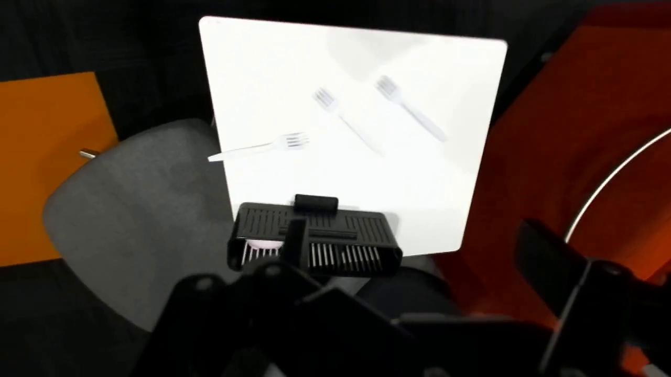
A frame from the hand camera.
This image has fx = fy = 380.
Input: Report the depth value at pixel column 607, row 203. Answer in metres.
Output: It's about 0.839 m away.
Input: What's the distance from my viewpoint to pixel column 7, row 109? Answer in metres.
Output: Close to 1.123 m.
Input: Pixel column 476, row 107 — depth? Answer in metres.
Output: Around 0.626 m.
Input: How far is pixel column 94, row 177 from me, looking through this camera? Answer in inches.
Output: Close to 33.1 in.
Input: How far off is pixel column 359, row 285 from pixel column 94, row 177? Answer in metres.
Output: It's about 0.674 m.
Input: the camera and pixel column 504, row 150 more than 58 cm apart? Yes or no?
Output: yes
